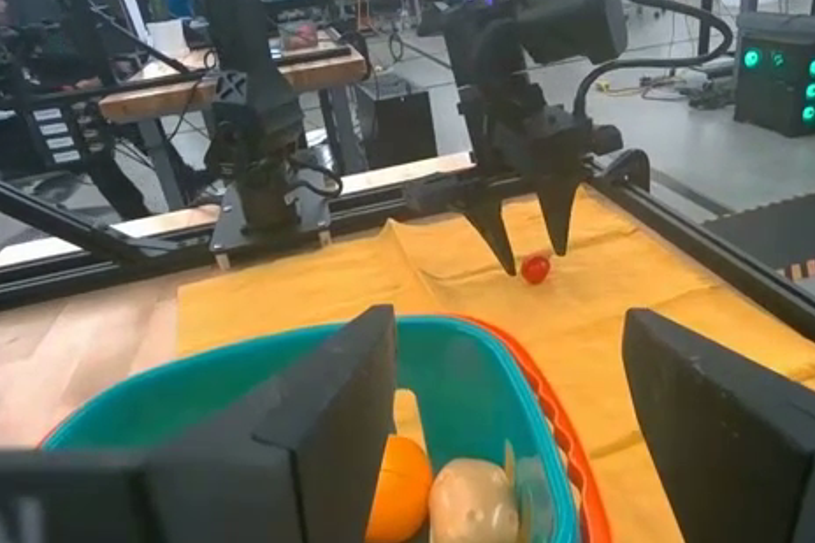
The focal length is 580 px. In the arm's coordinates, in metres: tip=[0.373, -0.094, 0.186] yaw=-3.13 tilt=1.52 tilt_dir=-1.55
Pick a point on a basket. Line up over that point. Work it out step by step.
Basket: pixel (457, 362)
Going straight down, the gripper lands: below the picture
Gap right in the picture ~ -0.027 m
Gap up in the picture ~ 0.153 m
Picture right, in the arm's axes = (cos(yaw), sin(yaw)) = (cos(-3.13), sin(-3.13)) = (-1.000, -0.012)
Picture up, in the arm's axes = (-sin(yaw), cos(yaw)) = (0.012, -1.000)
Move = gap right * picture right + gap up * picture up = -0.027 * (-1.000, -0.012) + 0.153 * (0.012, -1.000) = (0.029, -0.153) m
Target = tip + move = (0.373, -0.094) + (0.029, -0.153) = (0.402, -0.247) m
Length of the move = sqrt(0.029**2 + (-0.153)**2) = 0.156 m
Lined up already (within 0.02 m)? 0.156 >= 0.02, so no
